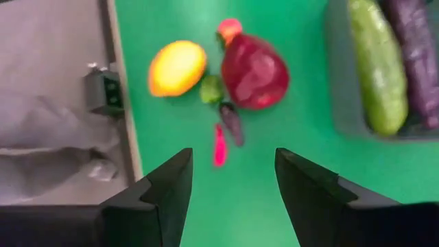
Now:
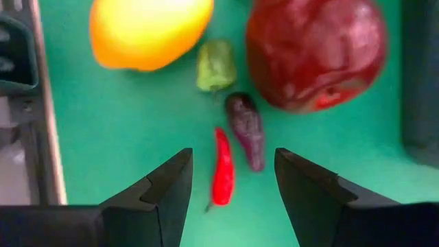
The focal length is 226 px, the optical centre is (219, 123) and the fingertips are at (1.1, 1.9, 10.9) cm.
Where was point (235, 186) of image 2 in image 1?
[228, 155]
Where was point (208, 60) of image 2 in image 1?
[205, 87]
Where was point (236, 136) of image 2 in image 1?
[224, 125]
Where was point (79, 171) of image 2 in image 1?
[146, 152]
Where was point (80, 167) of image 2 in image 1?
[147, 150]
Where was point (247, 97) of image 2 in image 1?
[227, 104]
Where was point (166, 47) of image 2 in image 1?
[183, 83]
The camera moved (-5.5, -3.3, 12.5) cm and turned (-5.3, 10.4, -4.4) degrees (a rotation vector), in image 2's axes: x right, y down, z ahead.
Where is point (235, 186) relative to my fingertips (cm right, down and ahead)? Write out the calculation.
In image 1: (228, 155)
Lens distortion: small
With the camera's turn undone = (228, 155) rotated by (5.3, -10.4, 4.4) degrees = (185, 133)
Disparity in y = 133 - 186 = -53 px
Pixels from centre = 133 - 123 = 10 px
Depth = (focal length * move down - pixels from centre * move ahead) / disparity = (226 * (-3.3) - 10 * 12.5) / (-53) = (-745.8 - 125) / (-53) = -870.8 / (-53) = 16.4 cm
Right of the camera = (x - centre x) * depth / focal length = (235 - 219) * 16.4 / 226 = 1.2 cm
Down from the camera = (y - centre y) * depth / focal length = (186 - 123) * 16.4 / 226 = 4.6 cm
Offset = (right, down, depth) - fingertips = (1.2, 4.6, 16.4) - (1.1, 1.9, 10.9) = (0.1, 2.7, 5.5) cm
Between the fingers? no
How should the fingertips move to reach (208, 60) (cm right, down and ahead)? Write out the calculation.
In image 1: (205, 87)
Lens distortion: small
With the camera's turn undone = (205, 87) rotated by (5.3, -10.4, 4.4) degrees = (166, 61)
Disparity in x = 166 - 208 = -42 px
Pixels from centre = 166 - 219 = -53 px
Depth = (focal length * move right - pixels from centre * move ahead) / disparity = (226 * (-5.5) - (-53) * 12.5) / (-42) = (-1243 - (-662.5)) / (-42) = -580.5 / (-42) = 13.8 cm
Right of the camera = (x - centre x) * depth / focal length = (208 - 219) * 13.8 / 226 = -0.7 cm
Down from the camera = (y - centre y) * depth / focal length = (60 - 123) * 13.8 / 226 = -3.8 cm
Offset = (right, down, depth) - fingertips = (-0.7, -3.8, 13.8) - (1.1, 1.9, 10.9) = (-1.8, -5.7, 2.9) cm
Between the fingers? no
